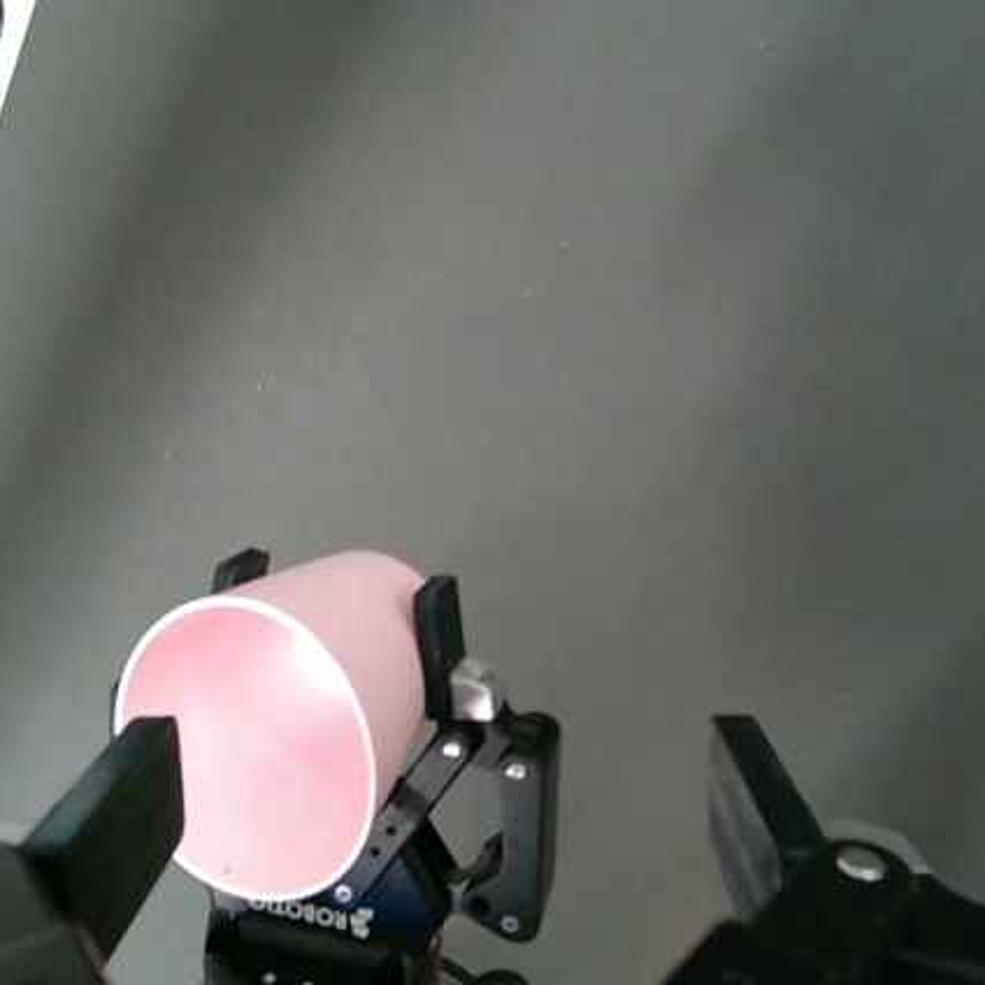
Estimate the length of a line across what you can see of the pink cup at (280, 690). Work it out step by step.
Real size ~ 7.9 cm
Edges: (244, 583), (343, 871)
Apparent size = sqrt((343 - 244)**2 + (871 - 583)**2) = 305 px
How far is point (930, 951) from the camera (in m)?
0.096
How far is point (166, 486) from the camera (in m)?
0.702
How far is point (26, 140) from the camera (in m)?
0.613
